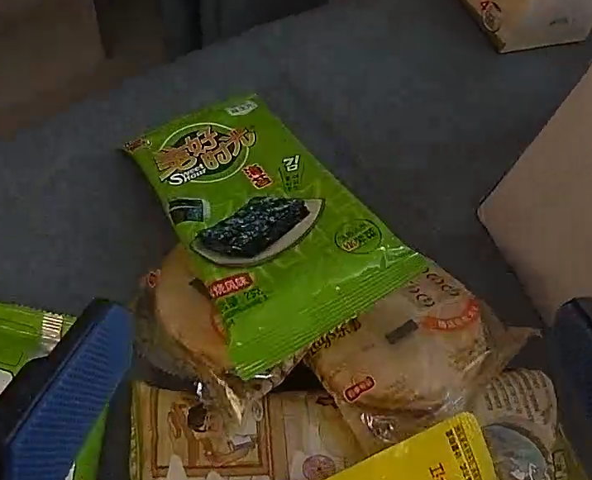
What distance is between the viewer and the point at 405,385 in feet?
0.59

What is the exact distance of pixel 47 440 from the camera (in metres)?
0.08

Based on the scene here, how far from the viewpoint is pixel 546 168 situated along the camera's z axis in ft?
0.66

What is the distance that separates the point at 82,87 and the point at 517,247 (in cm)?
94.1

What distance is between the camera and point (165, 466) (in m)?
0.17

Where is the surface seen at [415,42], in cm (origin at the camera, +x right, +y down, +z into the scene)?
(7.9, -13.0, 31.3)

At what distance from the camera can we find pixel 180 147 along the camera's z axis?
0.761 ft

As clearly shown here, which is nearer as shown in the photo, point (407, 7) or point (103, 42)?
point (407, 7)

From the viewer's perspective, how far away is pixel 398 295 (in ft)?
0.67

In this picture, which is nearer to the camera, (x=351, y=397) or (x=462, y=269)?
(x=351, y=397)

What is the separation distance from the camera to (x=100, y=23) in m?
0.99

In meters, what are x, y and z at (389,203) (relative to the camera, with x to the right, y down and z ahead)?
(0.048, -0.018, 0.261)

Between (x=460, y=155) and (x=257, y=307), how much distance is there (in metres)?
0.17

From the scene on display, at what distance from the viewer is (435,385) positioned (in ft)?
0.59

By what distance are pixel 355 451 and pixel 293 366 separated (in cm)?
3.9

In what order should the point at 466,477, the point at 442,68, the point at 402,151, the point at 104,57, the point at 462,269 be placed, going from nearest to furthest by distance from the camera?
the point at 466,477, the point at 462,269, the point at 402,151, the point at 442,68, the point at 104,57

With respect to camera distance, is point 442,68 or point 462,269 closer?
point 462,269

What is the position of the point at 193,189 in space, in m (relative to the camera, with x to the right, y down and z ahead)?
(-0.043, -0.020, 0.211)

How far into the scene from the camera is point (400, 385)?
18.0cm

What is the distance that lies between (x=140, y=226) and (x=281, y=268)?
0.301 feet

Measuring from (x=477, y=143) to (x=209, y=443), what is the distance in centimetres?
22.0

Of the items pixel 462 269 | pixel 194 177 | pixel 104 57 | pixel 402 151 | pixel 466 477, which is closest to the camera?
pixel 466 477

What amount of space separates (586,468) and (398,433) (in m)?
0.12
